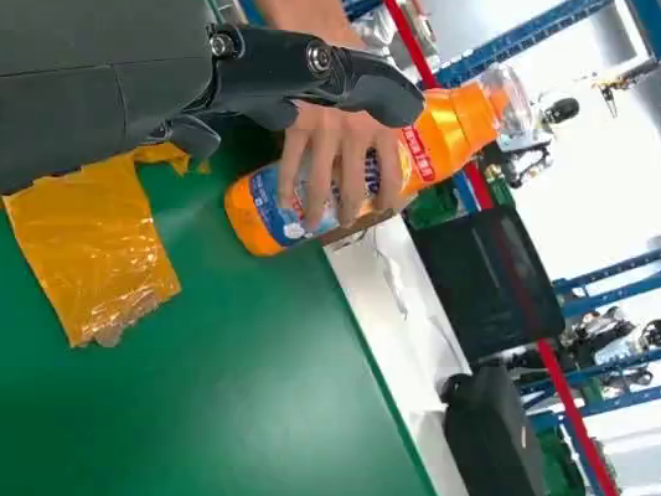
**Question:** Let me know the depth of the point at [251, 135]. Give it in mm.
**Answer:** 663 millimeters.

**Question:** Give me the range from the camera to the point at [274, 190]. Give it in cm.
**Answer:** 50.4 centimeters.

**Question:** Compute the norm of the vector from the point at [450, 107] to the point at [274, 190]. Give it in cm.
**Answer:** 19.1 centimeters.

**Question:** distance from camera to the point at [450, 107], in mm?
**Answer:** 530 millimeters.

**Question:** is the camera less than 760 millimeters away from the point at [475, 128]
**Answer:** Yes.

